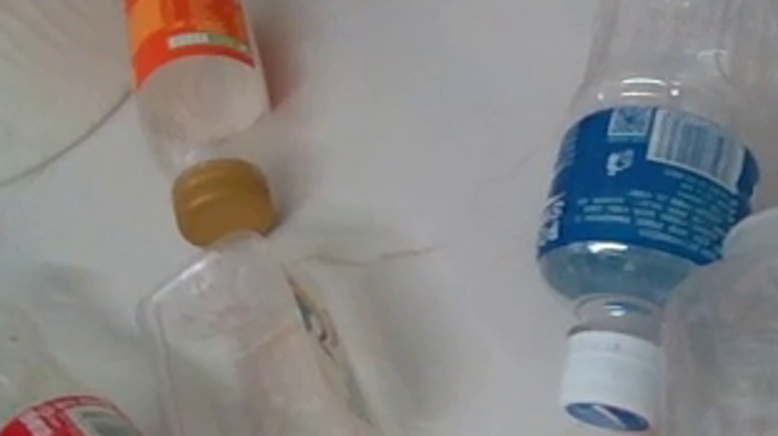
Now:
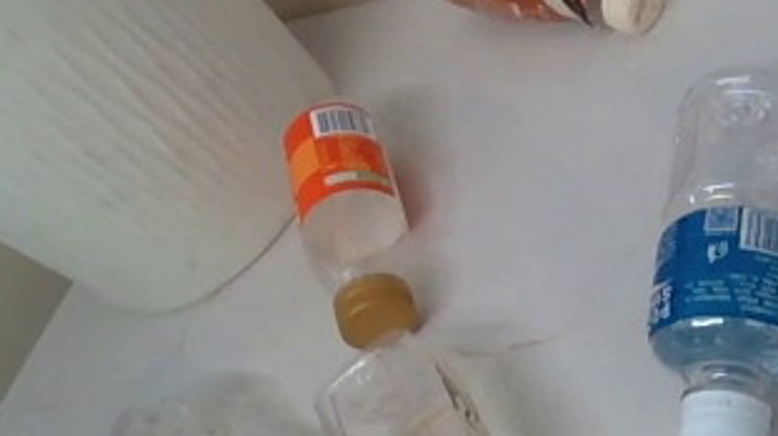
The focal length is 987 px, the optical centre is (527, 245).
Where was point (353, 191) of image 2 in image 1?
[204, 57]
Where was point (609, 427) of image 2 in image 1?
[491, 360]
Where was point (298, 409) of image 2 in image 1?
[127, 314]
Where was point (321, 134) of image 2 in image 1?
out of view
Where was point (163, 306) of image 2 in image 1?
out of view
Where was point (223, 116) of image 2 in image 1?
out of view
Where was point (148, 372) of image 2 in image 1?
out of view
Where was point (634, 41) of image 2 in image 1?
out of view
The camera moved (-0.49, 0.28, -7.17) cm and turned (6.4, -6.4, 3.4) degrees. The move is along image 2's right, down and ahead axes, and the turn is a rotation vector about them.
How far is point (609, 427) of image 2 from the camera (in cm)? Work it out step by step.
In image 1: (491, 360)
Lens distortion: small
Without the rotation = (491, 360) rotated by (-6.4, 6.4, -3.4) degrees = (612, 473)
Disparity in y = 473 − 427 = 46 px
Pixels from centre = 473 − 245 = 228 px
Depth = (focal length × move down − pixels from centre × move ahead) ÷ disparity = (987 × 0.28 − 228 × (-7.17)) ÷ 46 = (276.36 − (-1634.76)) ÷ 46 = 1911.12 ÷ 46 = 41.5 cm
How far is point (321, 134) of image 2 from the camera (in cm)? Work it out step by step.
In image 1: out of view, so can't triangulate
Estimated depth ≈ 55.1 cm
